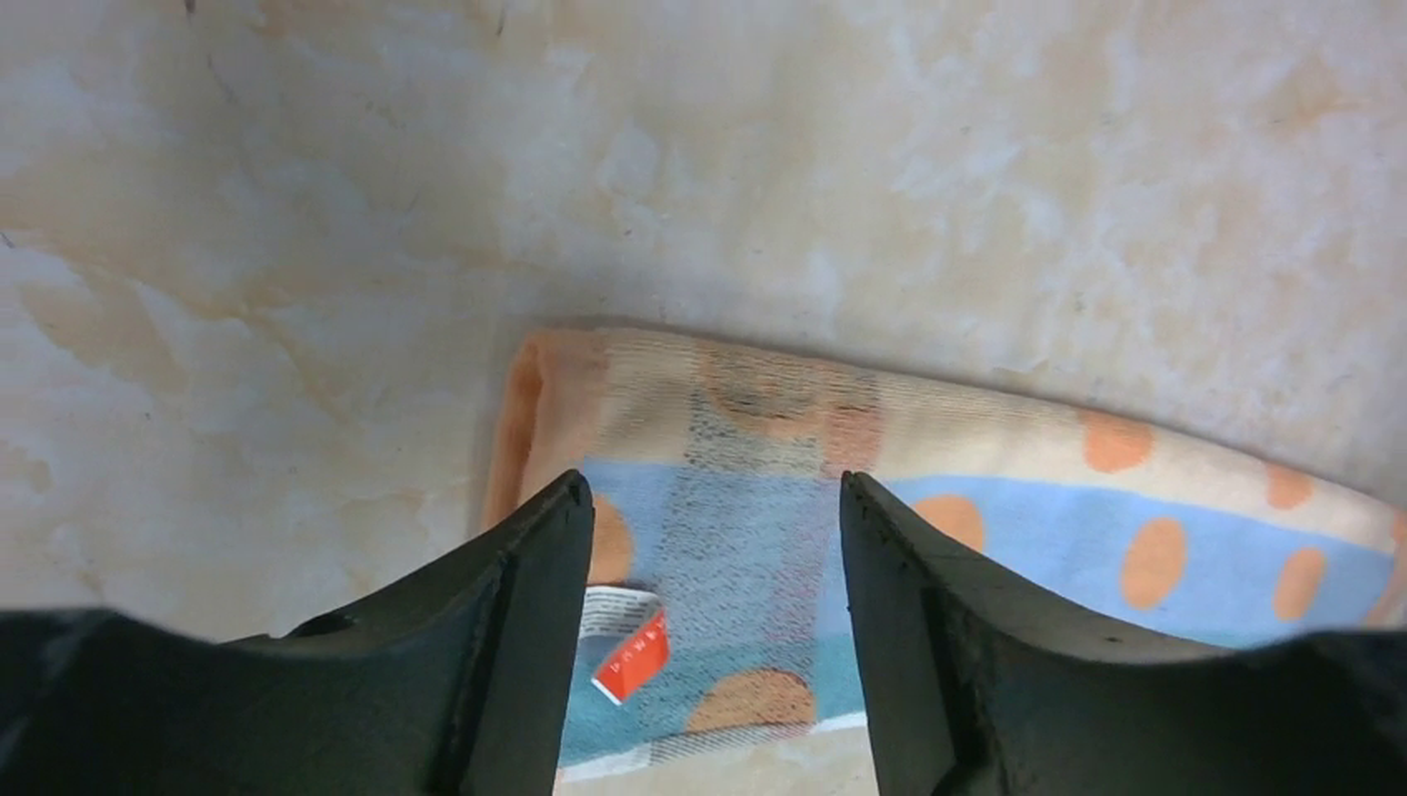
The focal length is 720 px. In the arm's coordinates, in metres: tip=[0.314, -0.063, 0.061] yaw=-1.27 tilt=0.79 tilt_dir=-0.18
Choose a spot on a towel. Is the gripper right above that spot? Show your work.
Towel: pixel (1193, 539)
Going straight down, the gripper lands at: (651, 447)
Offset right in the picture ≈ 0.260 m
Offset up in the picture ≈ -0.073 m
Picture right, in the arm's axes = (cos(yaw), sin(yaw)) = (cos(-1.27), sin(-1.27)) = (0.296, -0.955)
Picture up, in the arm's axes = (-sin(yaw), cos(yaw)) = (0.955, 0.296)
Move = offset right · picture right + offset up · picture up = 0.260 · (0.296, -0.955) + (-0.073) · (0.955, 0.296) = (0.007, -0.270) m
New position = tip + move = (0.314, -0.063) + (0.007, -0.270) = (0.321, -0.333) m
Length of the move = √(0.007² + (-0.270)²) = 0.270 m
Lined up (within 0.02 m)? 0.270 ≥ 0.02, so no
